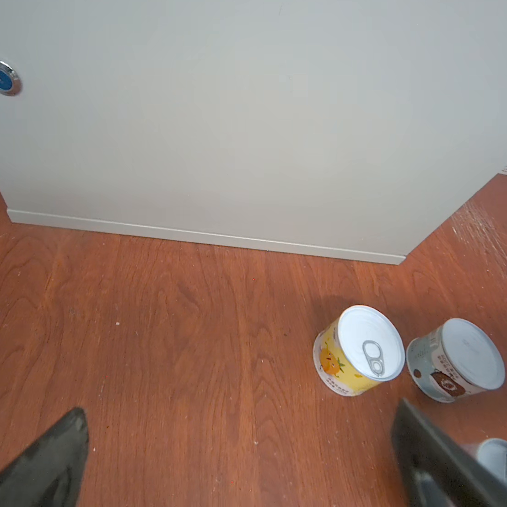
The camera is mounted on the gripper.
The longest visible dimension of the short white-lidded can at (455, 361) is 9.8 cm.
